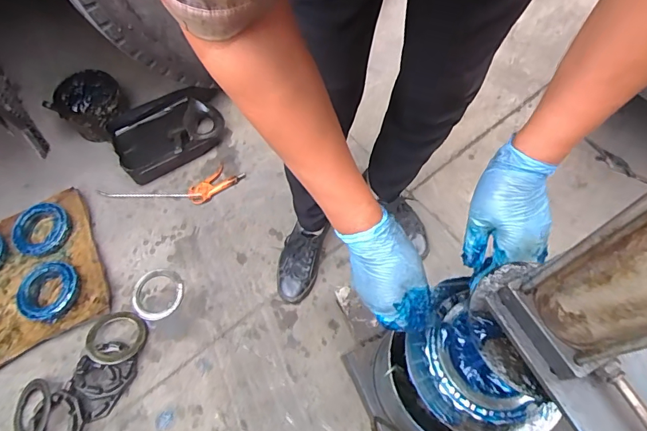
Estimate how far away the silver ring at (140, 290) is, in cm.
100.9
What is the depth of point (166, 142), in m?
1.161
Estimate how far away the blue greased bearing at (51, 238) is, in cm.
107.4
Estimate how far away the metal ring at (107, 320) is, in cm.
94.1
